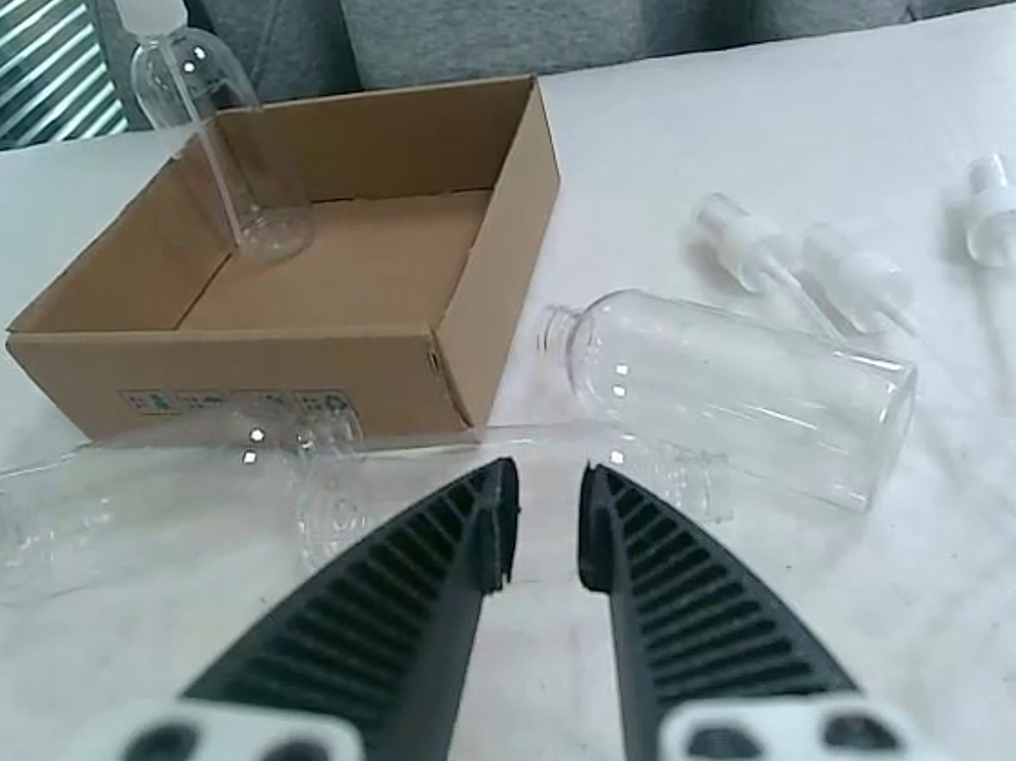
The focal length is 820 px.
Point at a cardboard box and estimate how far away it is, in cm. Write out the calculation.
Location: (499, 261)
Edge pixels: (55, 279), (537, 252)
Span in the image = √((537 - 55)² + (279 - 252)²) = 483 px
Physical span ≈ 18.3 cm
Depth = focal length · physical span / span in the image = 820 · 18.3 / 483 = 31.1 cm
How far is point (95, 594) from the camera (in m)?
0.260
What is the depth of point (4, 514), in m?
0.291
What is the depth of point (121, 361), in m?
0.278
